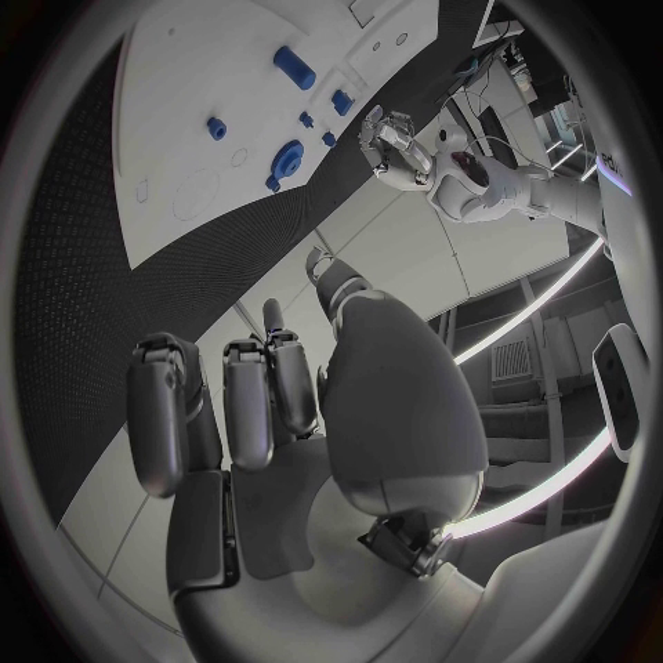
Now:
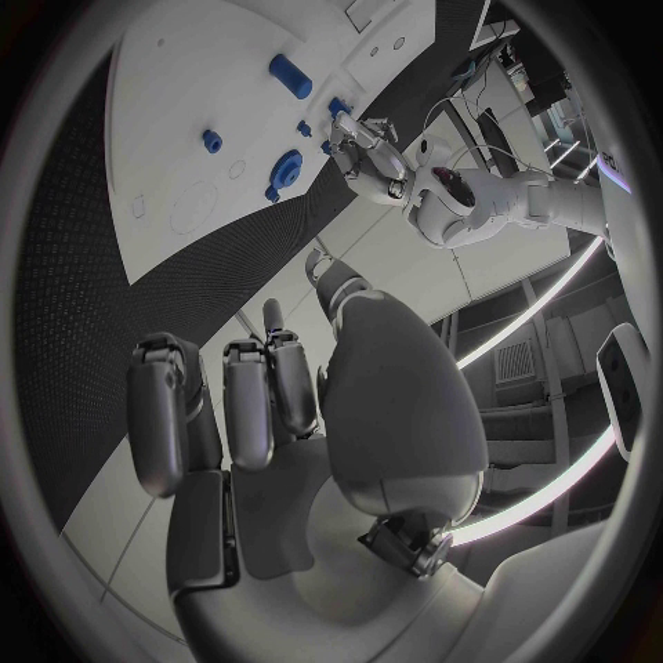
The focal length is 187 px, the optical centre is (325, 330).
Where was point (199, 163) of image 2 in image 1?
[203, 150]
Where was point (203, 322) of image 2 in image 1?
[202, 311]
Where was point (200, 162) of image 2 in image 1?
[205, 149]
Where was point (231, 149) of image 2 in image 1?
[234, 137]
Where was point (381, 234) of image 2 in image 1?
[381, 228]
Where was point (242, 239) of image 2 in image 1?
[242, 228]
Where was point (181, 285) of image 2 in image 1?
[181, 272]
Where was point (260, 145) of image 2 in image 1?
[262, 135]
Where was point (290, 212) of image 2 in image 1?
[290, 202]
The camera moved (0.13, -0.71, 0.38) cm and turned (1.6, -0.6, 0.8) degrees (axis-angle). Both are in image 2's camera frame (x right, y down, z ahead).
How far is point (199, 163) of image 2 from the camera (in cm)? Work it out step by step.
Match in image 1: (203, 150)
Lens distortion: too large to triangulate
Estimated depth ≈ 12.6 cm
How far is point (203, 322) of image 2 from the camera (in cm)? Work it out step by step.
Match in image 1: (202, 311)
Lens distortion: too large to triangulate
Estimated depth ≈ 50.8 cm
